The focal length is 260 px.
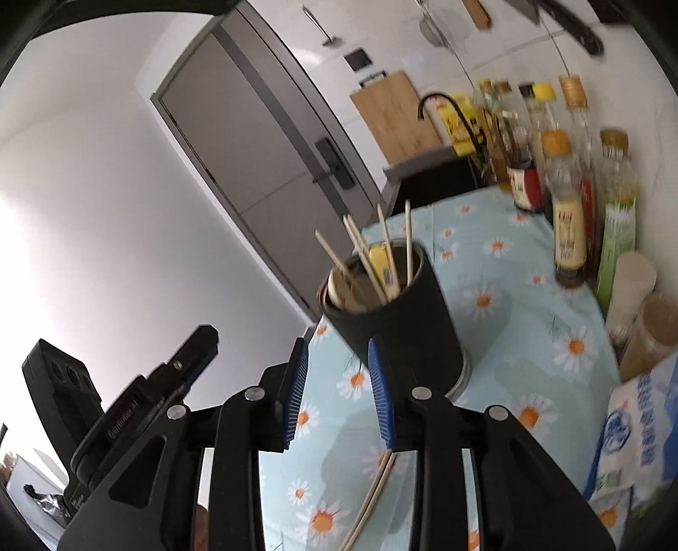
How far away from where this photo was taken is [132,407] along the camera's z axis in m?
0.09

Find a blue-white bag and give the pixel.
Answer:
(636, 424)

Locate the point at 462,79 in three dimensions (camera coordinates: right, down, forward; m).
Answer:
(0.498, -0.797, 0.706)

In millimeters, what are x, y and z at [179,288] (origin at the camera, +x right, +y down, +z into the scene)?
(-872, 38, 1258)

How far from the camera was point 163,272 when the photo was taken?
3.913ft

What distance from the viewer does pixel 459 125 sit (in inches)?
31.13

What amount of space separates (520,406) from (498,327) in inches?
4.50

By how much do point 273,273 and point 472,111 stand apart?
5.016ft

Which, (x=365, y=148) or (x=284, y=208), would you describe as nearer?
(x=365, y=148)

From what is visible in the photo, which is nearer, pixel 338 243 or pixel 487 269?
pixel 487 269

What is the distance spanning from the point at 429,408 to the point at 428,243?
0.50 metres

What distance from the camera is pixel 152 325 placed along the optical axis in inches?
42.63

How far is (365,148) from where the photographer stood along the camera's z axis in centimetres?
105.5

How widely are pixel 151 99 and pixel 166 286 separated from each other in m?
1.27

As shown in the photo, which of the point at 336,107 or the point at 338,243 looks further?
the point at 338,243

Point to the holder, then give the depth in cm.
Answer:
(403, 322), 19.1 cm

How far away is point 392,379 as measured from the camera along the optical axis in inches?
3.48

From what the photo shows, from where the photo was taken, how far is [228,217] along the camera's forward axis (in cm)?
156.9

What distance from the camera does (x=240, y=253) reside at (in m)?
1.65
